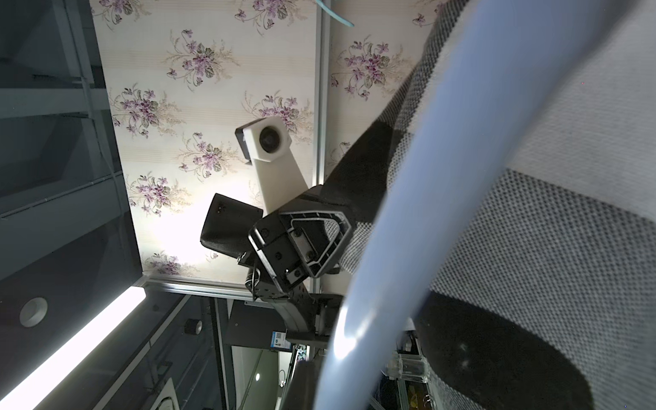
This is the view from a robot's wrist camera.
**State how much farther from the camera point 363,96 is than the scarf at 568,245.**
59.8 centimeters

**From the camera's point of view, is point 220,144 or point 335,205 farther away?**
point 220,144

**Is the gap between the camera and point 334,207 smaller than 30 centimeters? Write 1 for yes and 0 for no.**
1

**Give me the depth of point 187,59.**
68.2 centimeters

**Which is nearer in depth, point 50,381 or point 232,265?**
point 50,381

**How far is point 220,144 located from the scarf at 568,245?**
75.8 centimeters

